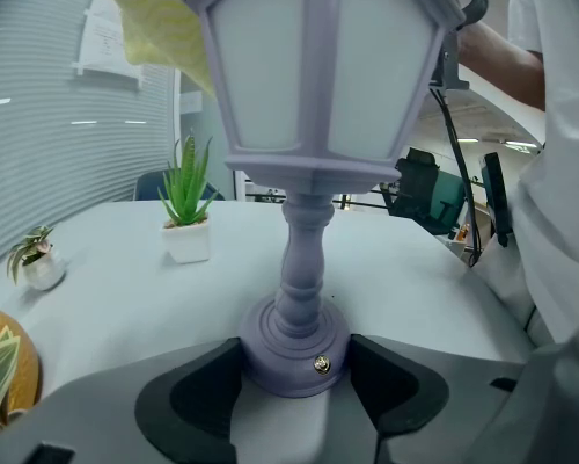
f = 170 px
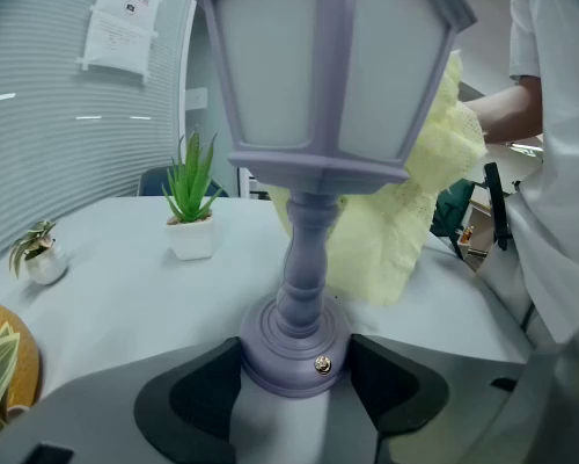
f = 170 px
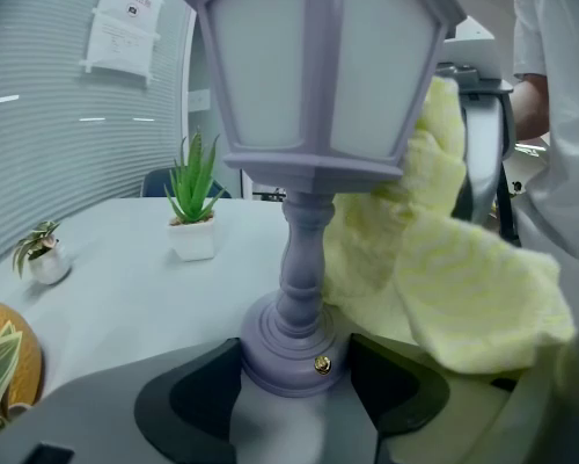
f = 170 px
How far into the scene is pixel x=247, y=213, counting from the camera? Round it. It's roughly 34 centimetres from the lens.
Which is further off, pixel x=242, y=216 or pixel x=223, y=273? Pixel x=242, y=216 lies farther out.
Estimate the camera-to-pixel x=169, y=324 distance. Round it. Around 11 centimetres.
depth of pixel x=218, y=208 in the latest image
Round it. Roughly 37 centimetres.
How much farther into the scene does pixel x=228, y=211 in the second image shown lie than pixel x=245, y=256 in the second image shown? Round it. That's about 14 centimetres.
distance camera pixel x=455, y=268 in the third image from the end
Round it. Maybe 20 centimetres.
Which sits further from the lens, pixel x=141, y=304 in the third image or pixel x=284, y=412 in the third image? I think pixel x=141, y=304 in the third image.
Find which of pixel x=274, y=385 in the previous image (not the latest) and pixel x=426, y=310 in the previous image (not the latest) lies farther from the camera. The more distant is pixel x=426, y=310 in the previous image (not the latest).
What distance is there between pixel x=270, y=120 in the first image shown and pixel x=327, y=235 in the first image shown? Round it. Approximately 25 centimetres.
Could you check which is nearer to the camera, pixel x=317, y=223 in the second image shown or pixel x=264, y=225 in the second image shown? The nearer one is pixel x=317, y=223 in the second image shown.
